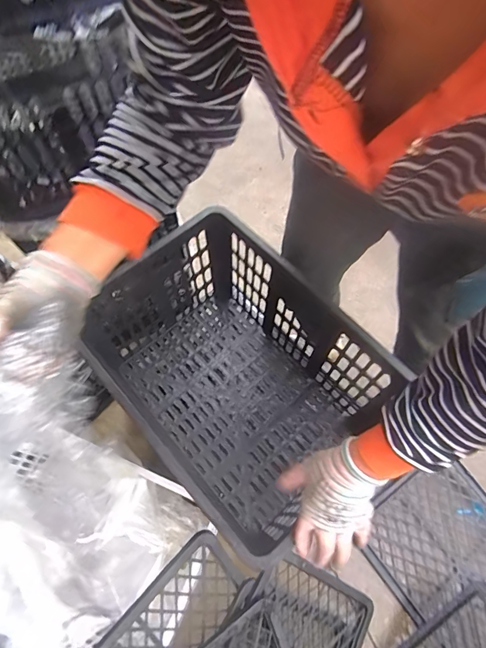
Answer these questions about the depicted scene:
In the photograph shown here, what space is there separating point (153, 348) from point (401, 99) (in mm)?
748

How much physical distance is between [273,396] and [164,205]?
556 millimetres

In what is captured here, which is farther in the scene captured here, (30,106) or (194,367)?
(194,367)

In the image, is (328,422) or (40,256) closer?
(40,256)

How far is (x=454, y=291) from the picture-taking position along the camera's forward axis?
0.634 meters

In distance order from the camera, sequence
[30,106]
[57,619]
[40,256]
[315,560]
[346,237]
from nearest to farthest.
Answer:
[40,256], [315,560], [30,106], [346,237], [57,619]

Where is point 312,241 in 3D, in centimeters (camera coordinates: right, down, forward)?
(12.5, -15.0, 71.6)

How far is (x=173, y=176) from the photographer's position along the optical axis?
0.393m

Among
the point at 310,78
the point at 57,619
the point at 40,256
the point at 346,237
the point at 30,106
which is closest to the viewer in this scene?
the point at 310,78

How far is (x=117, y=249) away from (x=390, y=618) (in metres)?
1.056

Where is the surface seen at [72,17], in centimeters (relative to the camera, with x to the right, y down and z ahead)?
(-21.2, -38.2, 49.5)

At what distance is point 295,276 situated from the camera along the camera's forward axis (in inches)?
27.19

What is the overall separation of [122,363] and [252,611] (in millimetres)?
561

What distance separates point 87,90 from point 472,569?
1.299 m

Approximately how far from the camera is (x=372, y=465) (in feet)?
1.396

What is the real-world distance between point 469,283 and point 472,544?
2.547ft

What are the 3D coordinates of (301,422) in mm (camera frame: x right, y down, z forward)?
(123, 207, 831)

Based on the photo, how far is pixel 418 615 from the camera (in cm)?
92.6

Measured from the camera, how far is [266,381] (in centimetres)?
87.1

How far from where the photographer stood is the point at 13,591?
81.3 centimetres

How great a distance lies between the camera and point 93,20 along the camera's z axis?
489mm

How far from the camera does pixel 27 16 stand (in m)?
0.469
